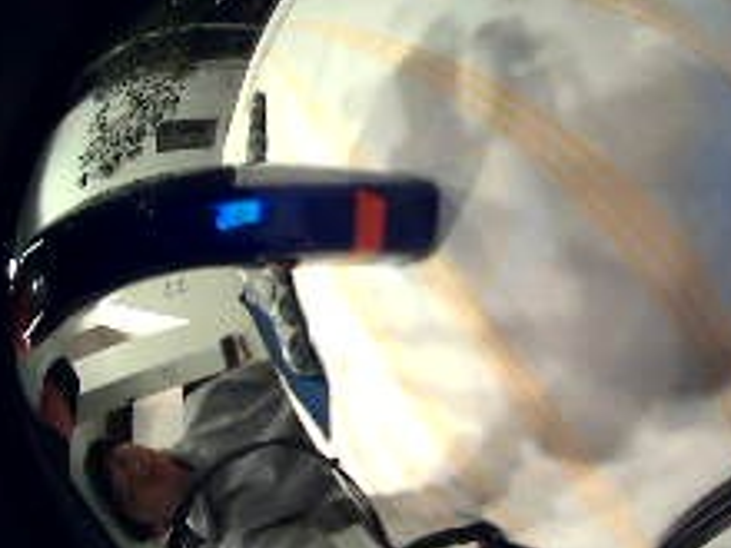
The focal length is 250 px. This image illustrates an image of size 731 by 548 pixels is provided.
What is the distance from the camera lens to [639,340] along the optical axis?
0.040 m

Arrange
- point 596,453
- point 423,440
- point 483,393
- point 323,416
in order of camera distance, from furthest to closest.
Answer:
point 323,416 → point 423,440 → point 483,393 → point 596,453

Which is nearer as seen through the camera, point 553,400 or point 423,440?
point 553,400

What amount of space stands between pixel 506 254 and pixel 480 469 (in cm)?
10.6

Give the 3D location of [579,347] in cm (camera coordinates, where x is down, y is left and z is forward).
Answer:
(2.2, -6.5, 5.7)

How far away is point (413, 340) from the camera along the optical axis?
123 millimetres

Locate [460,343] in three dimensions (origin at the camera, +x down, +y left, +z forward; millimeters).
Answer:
(29, -39, 98)

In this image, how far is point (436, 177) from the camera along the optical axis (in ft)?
0.322

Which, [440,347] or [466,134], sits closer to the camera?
[466,134]

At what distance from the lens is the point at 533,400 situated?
0.071 metres

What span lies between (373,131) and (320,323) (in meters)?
0.155

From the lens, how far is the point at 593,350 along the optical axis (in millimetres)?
53

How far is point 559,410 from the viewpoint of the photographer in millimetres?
62

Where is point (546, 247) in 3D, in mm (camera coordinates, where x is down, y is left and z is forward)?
(-9, -55, 65)

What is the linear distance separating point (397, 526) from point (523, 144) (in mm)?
311

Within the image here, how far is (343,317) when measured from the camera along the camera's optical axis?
0.181 meters

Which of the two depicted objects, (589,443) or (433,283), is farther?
(433,283)

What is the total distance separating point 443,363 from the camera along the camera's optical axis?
107mm

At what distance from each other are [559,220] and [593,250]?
0.013 m

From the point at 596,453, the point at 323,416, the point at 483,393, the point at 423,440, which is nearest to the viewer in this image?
the point at 596,453

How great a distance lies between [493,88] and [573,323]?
0.086 metres

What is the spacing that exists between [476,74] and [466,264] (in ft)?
0.248

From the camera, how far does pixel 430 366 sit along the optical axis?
115 millimetres
